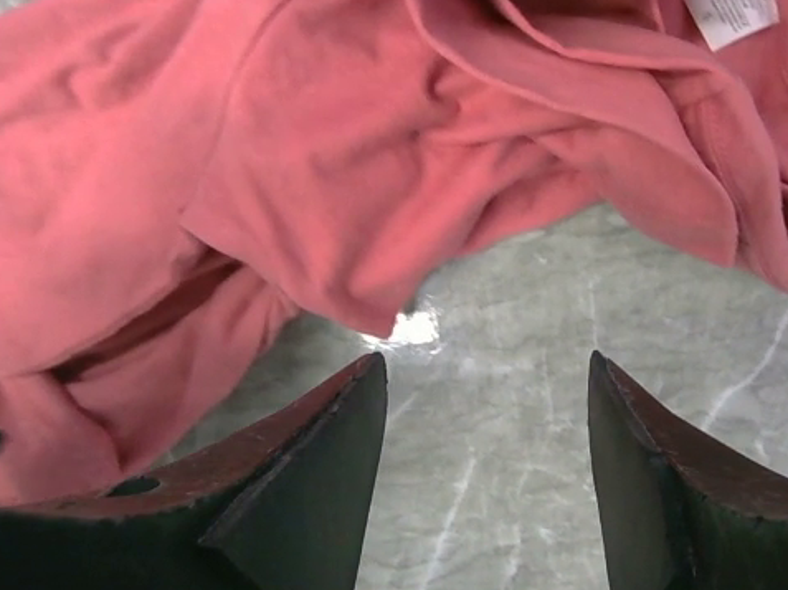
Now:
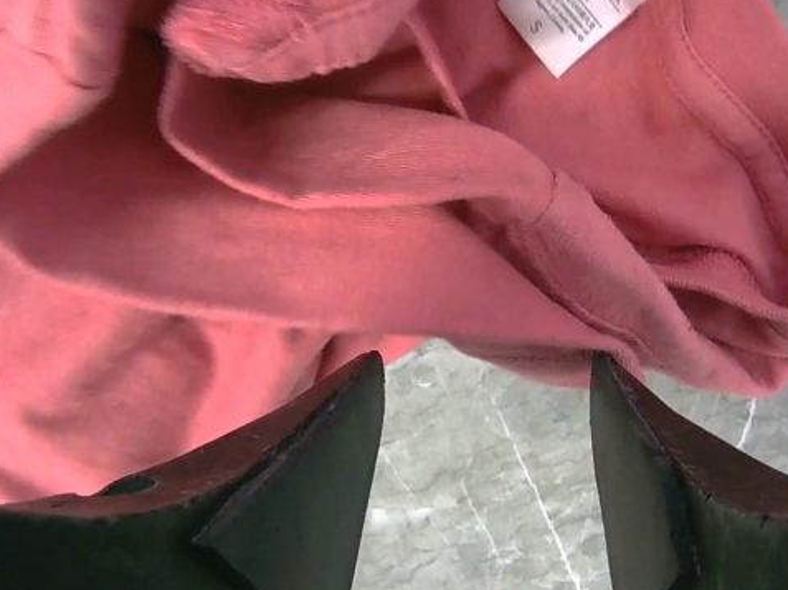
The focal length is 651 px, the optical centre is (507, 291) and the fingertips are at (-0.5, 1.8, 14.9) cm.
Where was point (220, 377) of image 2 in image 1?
[424, 191]
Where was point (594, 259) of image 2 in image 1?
[745, 130]
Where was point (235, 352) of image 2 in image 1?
[442, 174]
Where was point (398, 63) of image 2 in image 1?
[617, 13]
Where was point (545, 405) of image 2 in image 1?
[628, 298]
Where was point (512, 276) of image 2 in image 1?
[685, 139]
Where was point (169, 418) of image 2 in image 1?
[385, 206]
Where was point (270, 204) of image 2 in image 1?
[548, 50]
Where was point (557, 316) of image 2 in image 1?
[705, 171]
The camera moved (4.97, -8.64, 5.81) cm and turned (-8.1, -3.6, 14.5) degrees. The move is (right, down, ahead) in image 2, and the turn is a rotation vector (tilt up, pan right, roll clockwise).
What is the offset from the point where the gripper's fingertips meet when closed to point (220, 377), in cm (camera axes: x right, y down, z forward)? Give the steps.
Same point in image 1: (424, 191)
Lens distortion: small
With the camera's turn undone = (424, 191) rotated by (8.1, 3.6, -14.5) degrees = (428, 116)
Shift in y = 116 - 377 = -261 px
Pixels from centre = 116 - 291 = -175 px
Depth = (focal length · move down - pixels from centre · move ahead) / shift = (651 · (-8.64) - (-175) · 5.81) / (-261) = (-5624.64 - (-1016.75)) / (-261) = -4607.89 / (-261) = 17.7 cm
Right of the camera = (x - centre x) · depth / focal length = (220 - 507) · 17.7 / 651 = -7.8 cm
Down from the camera = (y - centre y) · depth / focal length = (377 - 291) · 17.7 / 651 = 2.3 cm
From the fingertips = (right, down, depth) - fingertips = (-7.8, 2.3, 17.7) - (-0.5, 1.8, 14.9) = (-7.3, 0.5, 2.8) cm
Between the fingers? no
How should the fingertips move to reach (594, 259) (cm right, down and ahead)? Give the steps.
Same point in image 1: (745, 130)
Lens distortion: small
With the camera's turn undone = (745, 130) rotated by (8.1, 3.6, -14.5) degrees = (742, -42)
Shift in y = -42 - 259 = -301 px
Pixels from centre = -42 - 291 = -333 px
Depth = (focal length · move down - pixels from centre · move ahead) / shift = (651 · (-8.64) - (-333) · 5.81) / (-301) = (-5624.64 - (-1934.73)) / (-301) = -3689.91 / (-301) = 12.3 cm
Right of the camera = (x - centre x) · depth / focal length = (594 - 507) · 12.3 / 651 = 1.6 cm
Down from the camera = (y - centre y) · depth / focal length = (259 - 291) · 12.3 / 651 = -0.6 cm
From the fingertips = (right, down, depth) - fingertips = (1.6, -0.6, 12.3) - (-0.5, 1.8, 14.9) = (2.1, -2.4, -2.6) cm
Between the fingers? no
